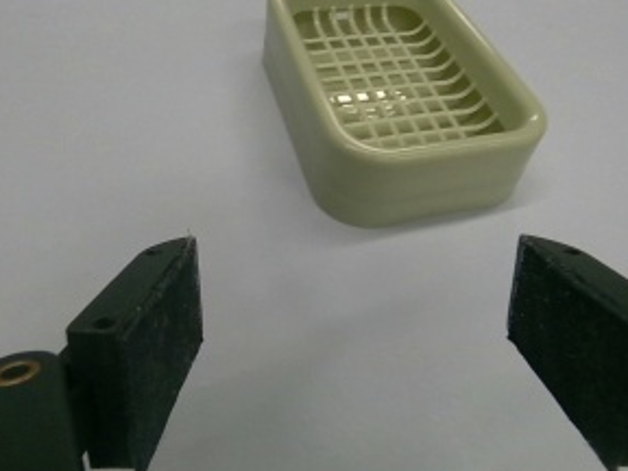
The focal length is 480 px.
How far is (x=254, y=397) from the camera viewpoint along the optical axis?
135mm

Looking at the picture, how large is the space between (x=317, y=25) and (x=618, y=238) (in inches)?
6.24

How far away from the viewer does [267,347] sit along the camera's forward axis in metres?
0.144

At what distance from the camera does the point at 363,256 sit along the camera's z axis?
16.7 cm

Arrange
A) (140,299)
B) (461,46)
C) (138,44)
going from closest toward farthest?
(140,299) < (461,46) < (138,44)

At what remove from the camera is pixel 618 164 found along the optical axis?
0.677 feet

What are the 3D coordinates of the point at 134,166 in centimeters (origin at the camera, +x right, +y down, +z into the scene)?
(-7.0, -2.7, 18.3)

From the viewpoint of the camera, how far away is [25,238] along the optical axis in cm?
15.9

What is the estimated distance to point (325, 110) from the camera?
0.540 feet

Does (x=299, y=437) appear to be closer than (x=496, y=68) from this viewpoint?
Yes

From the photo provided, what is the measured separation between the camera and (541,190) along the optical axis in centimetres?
19.3

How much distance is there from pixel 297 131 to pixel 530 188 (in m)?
0.098

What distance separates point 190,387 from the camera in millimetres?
135

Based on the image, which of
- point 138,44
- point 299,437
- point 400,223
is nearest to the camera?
point 299,437

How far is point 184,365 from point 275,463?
0.053 m

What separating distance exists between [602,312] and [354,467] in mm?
80

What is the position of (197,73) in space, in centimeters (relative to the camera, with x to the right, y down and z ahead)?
(-5.5, -7.6, 22.1)

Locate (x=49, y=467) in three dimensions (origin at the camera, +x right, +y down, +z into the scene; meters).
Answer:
(-0.028, 0.024, 0.049)

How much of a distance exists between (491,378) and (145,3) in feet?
0.812

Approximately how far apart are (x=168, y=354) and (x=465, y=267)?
117mm

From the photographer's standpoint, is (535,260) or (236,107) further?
(236,107)

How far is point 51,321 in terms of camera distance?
14.3cm
